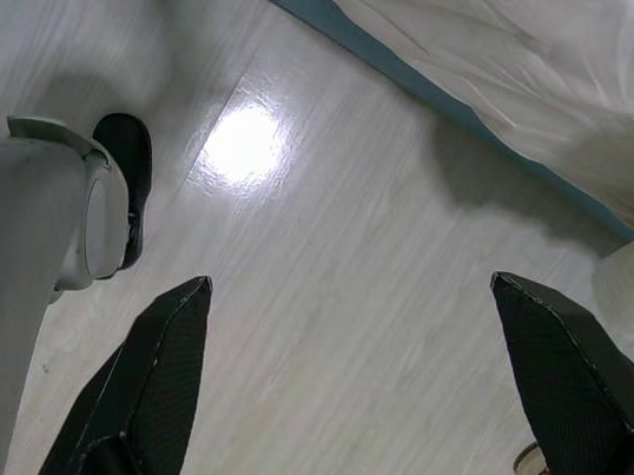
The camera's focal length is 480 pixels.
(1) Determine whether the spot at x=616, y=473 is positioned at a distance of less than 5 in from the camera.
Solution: yep
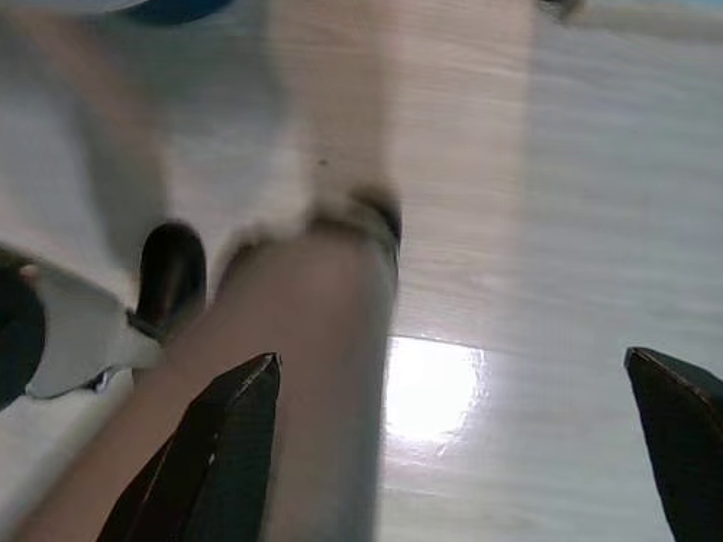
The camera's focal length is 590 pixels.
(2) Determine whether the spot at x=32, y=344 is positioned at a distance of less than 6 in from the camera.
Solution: nope
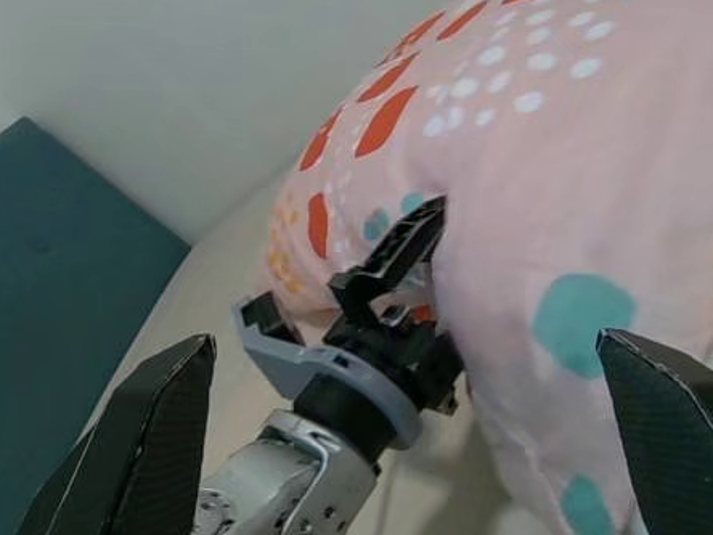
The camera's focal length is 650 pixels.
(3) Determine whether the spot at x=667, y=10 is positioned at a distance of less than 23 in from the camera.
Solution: yep
